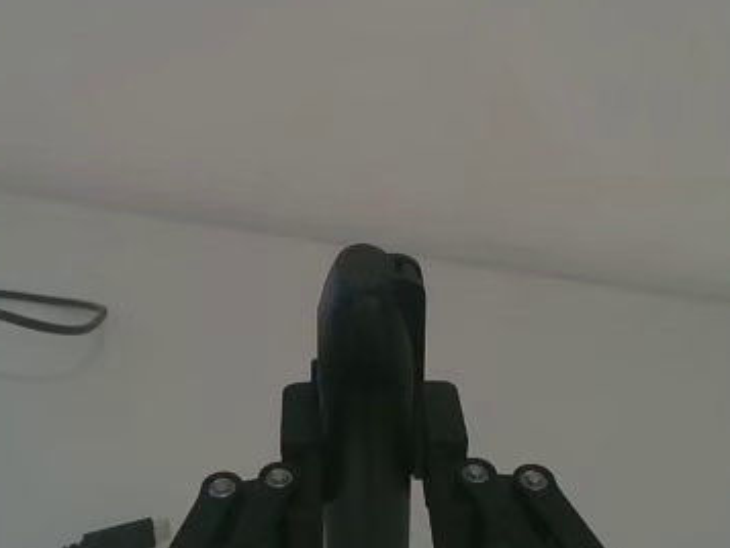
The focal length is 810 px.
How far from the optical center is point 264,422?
46.5 centimetres

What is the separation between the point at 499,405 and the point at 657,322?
0.493ft

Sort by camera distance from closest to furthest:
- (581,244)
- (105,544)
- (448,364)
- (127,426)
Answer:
(105,544), (127,426), (448,364), (581,244)

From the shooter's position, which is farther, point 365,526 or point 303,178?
point 303,178

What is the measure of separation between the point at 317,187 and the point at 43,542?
365 mm

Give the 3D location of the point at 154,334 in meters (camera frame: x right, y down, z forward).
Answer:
(-0.142, 0.041, 0.542)

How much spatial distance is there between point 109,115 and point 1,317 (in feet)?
0.751

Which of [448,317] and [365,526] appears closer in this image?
[365,526]

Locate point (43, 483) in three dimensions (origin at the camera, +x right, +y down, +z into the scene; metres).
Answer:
(-0.165, 0.108, 0.412)

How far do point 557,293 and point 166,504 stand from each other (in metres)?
0.327

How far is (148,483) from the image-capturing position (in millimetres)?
417

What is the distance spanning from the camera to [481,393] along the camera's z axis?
0.506 metres

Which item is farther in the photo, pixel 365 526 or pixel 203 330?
pixel 203 330

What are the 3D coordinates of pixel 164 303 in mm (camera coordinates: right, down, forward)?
(-145, 21, 580)

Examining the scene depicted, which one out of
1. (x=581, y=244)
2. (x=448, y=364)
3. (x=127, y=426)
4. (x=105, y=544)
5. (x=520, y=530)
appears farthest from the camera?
(x=581, y=244)

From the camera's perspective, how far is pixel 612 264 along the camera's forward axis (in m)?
0.626

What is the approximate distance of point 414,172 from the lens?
0.631 meters

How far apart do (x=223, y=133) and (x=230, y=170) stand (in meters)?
0.033

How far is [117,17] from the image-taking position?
2.133 ft

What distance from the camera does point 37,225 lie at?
0.678 m

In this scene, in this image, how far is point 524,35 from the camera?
1.841 ft

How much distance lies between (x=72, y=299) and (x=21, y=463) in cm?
16.5

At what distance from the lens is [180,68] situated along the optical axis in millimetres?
654
